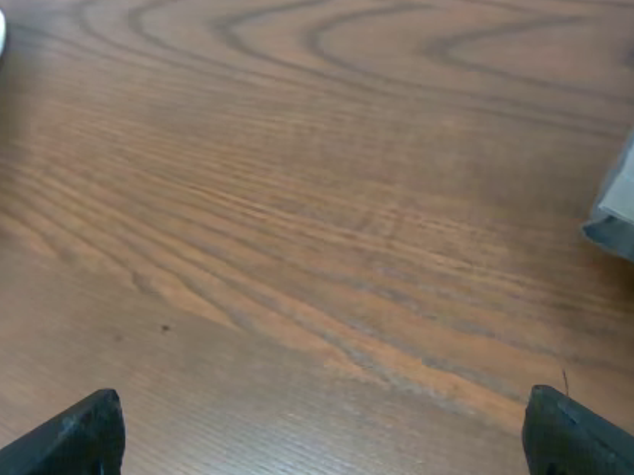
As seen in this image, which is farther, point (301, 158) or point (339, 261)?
point (301, 158)

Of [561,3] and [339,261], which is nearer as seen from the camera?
[339,261]

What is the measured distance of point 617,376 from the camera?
0.259 metres

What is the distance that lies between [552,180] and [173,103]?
31.1 centimetres

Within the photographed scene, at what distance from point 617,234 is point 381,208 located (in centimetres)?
14.1

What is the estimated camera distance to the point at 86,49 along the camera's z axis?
500mm

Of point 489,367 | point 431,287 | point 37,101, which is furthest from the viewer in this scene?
point 37,101

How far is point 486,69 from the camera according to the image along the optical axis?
0.356 m

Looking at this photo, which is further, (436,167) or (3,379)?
(3,379)

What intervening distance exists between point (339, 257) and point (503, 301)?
0.349 ft

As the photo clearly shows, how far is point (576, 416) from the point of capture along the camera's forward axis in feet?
0.255

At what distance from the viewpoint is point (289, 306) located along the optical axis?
33.0 cm

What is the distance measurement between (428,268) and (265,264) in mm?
112

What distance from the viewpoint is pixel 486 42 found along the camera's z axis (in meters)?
0.365

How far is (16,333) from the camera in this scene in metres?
0.387

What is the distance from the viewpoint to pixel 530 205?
30.9cm

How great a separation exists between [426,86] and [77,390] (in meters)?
0.335

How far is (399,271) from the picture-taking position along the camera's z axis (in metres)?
0.317

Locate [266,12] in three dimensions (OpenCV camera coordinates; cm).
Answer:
(-4.5, -20.0, 44.4)

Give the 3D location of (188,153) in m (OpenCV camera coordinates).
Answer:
(-0.105, -0.069, 0.407)

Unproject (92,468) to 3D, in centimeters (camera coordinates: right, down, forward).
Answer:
(-3.8, 3.9, 8.2)

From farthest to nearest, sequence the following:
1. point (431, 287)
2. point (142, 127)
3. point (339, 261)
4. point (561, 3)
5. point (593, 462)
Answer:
point (142, 127) > point (561, 3) > point (339, 261) > point (431, 287) > point (593, 462)

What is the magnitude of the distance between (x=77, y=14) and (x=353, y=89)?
0.341 m
